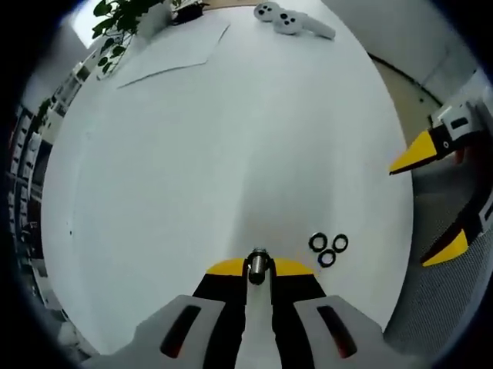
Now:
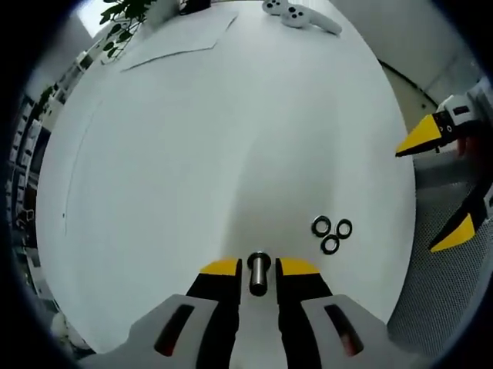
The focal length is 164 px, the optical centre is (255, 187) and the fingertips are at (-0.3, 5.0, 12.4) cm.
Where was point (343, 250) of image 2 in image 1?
[339, 262]
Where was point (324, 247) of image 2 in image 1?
[321, 261]
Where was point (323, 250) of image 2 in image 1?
[320, 263]
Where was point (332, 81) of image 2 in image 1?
[327, 89]
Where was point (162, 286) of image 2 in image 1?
[168, 289]
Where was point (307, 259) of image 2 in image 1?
[301, 261]
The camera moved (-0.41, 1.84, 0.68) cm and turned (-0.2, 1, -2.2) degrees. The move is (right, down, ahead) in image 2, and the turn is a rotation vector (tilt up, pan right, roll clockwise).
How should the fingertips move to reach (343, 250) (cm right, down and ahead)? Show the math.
Match in image 1: (339, 262)
Lens distortion: too large to triangulate
Estimated depth ≈ 13.3 cm
Right of the camera ≈ 8.4 cm
Down from the camera ≈ 6.1 cm
From the fingertips = (right, down, depth) - fingertips = (8.4, 6.1, 13.3) - (-0.3, 5.0, 12.4) = (8.7, 1.1, 0.9) cm
Is that point where the fingertips would close? no
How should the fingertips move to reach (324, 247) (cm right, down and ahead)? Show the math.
Match in image 1: (321, 261)
Lens distortion: too large to triangulate
Estimated depth ≈ 13.4 cm
Right of the camera ≈ 6.3 cm
Down from the camera ≈ 5.6 cm
From the fingertips = (right, down, depth) - fingertips = (6.3, 5.6, 13.4) - (-0.3, 5.0, 12.4) = (6.6, 0.6, 1.0) cm
Is that point where the fingertips would close? no
